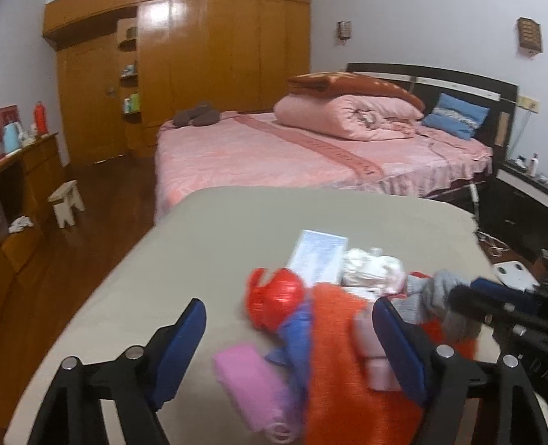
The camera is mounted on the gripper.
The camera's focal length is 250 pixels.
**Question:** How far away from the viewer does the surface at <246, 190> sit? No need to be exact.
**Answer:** Depth: 50 centimeters.

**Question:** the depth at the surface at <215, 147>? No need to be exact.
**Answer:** 104 centimeters from the camera.

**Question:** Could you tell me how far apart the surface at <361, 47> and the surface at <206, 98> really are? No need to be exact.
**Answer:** That's roughly 192 centimeters.

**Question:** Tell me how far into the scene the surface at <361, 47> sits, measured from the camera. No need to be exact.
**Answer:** It's roughly 218 centimeters from the lens.

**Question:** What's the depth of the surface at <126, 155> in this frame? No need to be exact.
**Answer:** About 301 centimeters.

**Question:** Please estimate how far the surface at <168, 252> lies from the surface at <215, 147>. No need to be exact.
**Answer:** Around 80 centimeters, point to point.

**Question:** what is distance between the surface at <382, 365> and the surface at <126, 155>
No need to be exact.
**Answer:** Just about 373 centimeters.

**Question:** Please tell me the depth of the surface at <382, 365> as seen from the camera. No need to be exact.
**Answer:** 12 centimeters or so.

